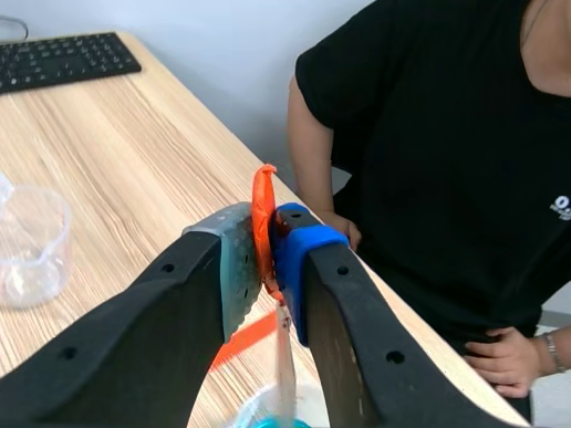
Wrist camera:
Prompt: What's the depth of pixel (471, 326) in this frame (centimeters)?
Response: 64.5 centimeters

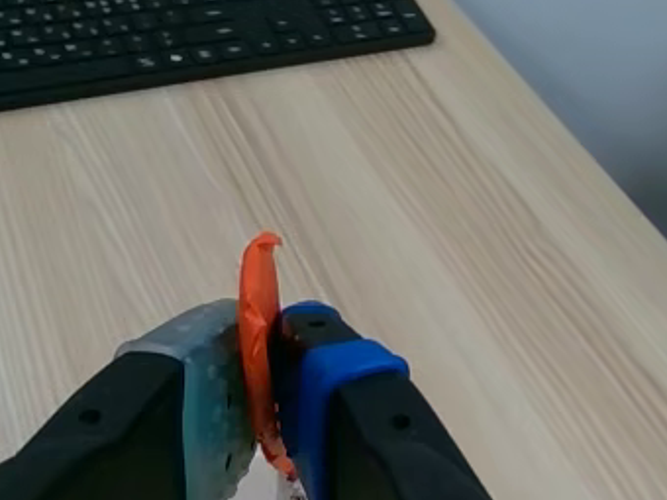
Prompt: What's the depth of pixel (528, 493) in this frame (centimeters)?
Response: 34.7 centimeters

